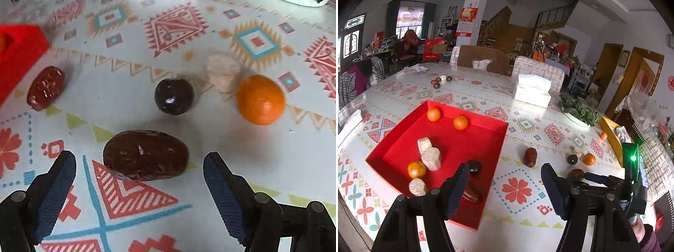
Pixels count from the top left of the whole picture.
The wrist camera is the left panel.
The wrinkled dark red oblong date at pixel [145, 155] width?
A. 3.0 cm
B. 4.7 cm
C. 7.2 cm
A.

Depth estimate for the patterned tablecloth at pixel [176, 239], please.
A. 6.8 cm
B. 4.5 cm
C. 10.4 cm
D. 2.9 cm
C.

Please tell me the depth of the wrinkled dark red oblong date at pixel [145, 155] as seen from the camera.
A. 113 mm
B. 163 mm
A.

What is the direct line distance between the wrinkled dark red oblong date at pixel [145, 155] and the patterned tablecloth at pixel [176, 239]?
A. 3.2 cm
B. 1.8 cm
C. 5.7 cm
C.

